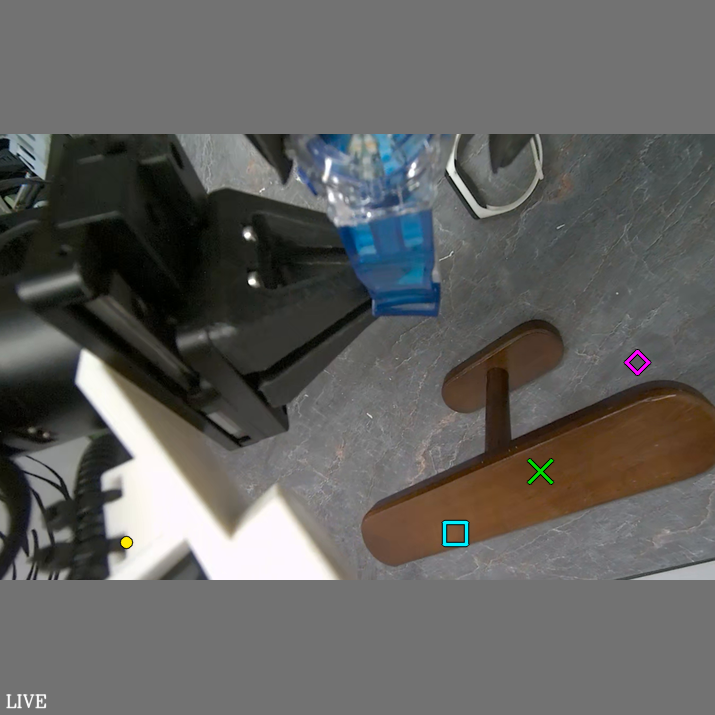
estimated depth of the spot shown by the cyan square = 24 centimeters
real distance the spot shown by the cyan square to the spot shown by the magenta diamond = 22 centimeters
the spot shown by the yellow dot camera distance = 9 centimeters
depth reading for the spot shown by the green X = 20 centimeters
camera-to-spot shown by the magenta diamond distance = 29 centimeters
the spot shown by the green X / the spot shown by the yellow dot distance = 19 centimeters
